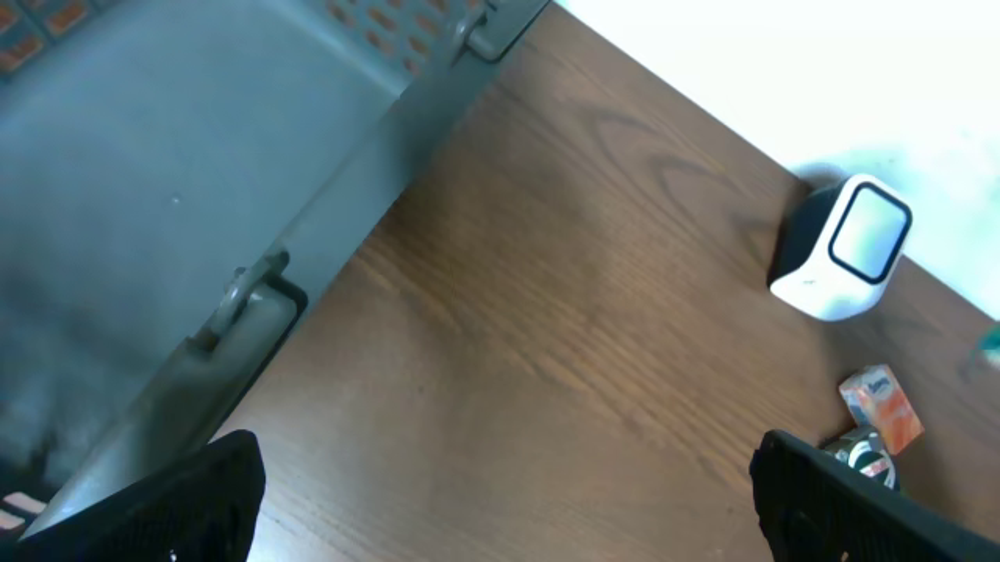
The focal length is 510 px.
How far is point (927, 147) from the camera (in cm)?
47.5
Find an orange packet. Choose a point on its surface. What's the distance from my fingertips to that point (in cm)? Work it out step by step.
Where the fingertips would meet: pixel (498, 461), depth ≈ 9.5 cm
Orange packet: pixel (872, 392), depth ≈ 49.1 cm
Ahead = object depth - fingertip depth = 49.1 - 9.5 = 39.6 cm
Right of the fingertips ≈ 36.2 cm
Down from the fingertips ≈ 7.4 cm
Distance = √(ahead² + right² + down²) = √(39.6² + 36.2² + 7.4²) = 54.2 cm
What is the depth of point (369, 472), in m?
0.364
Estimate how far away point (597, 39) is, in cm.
52.5
